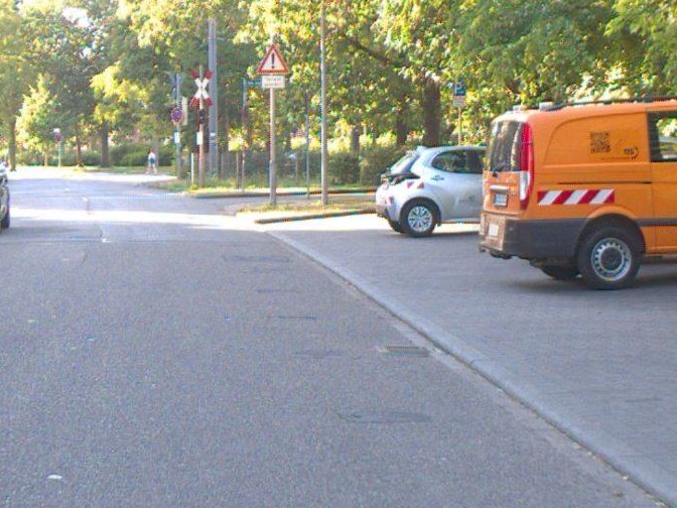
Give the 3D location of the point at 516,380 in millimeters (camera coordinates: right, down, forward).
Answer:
(1209, 818, 11270)

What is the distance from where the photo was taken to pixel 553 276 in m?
19.1

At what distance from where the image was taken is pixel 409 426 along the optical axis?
31.0 ft

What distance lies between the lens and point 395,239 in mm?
26967

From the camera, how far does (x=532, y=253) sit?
1785 centimetres

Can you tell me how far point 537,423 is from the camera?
9.66 metres

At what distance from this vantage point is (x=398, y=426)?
31.1 feet

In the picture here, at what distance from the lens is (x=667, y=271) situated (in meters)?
19.0

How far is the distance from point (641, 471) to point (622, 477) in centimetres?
19

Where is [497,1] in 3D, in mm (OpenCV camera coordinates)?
(2518, -3830, 25891)

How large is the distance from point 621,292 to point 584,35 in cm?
1151

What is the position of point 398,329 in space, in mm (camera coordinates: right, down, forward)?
(545, 650, 15037)

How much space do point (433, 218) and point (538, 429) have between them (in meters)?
18.8

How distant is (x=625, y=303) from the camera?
1603cm

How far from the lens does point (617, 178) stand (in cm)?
1765
